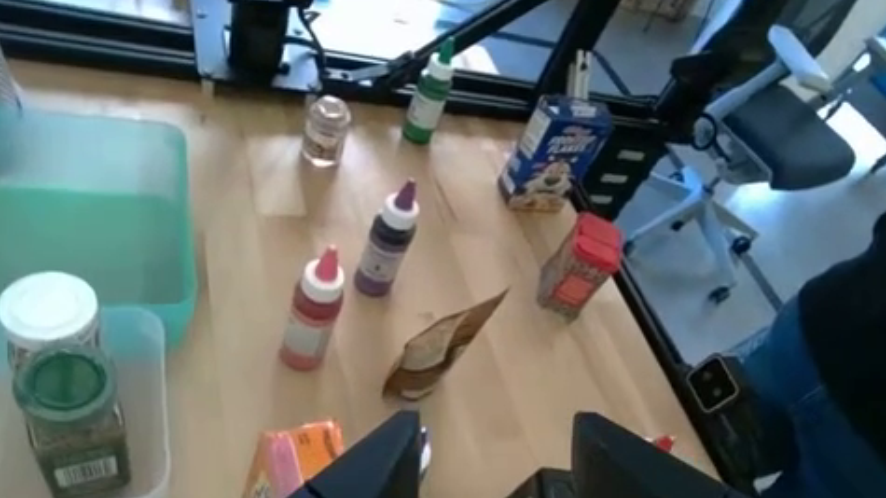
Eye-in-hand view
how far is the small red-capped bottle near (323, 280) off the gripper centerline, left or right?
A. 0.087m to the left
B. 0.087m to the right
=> A. 0.087m to the left
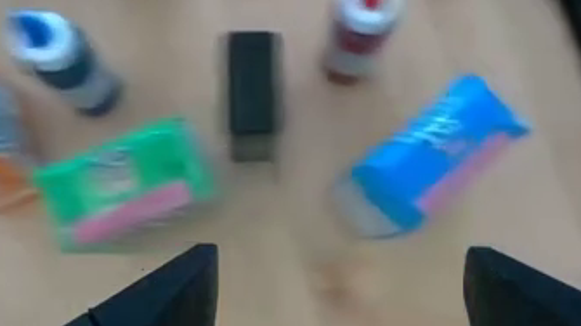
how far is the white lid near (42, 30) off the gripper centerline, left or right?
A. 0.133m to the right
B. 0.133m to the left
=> B. 0.133m to the left
